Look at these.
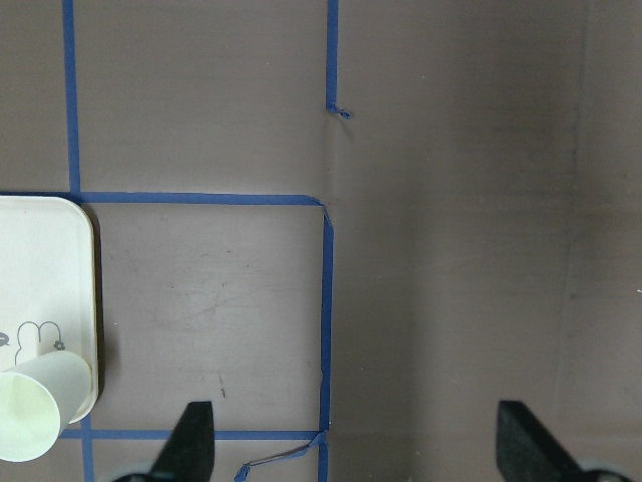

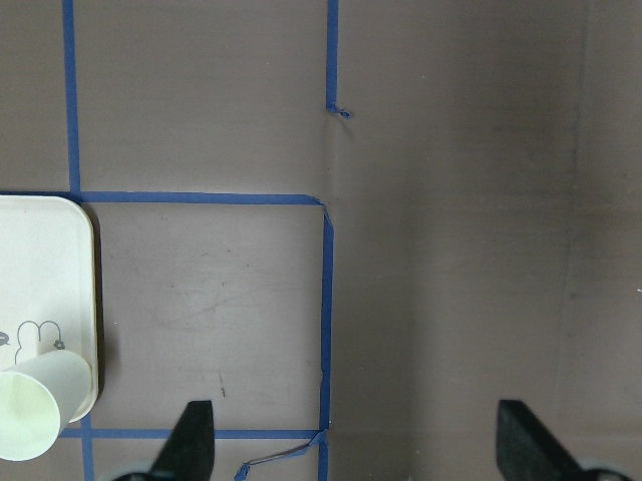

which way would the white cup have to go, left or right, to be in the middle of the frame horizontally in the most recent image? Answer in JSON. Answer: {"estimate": "right"}
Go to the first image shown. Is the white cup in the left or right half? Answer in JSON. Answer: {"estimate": "left"}
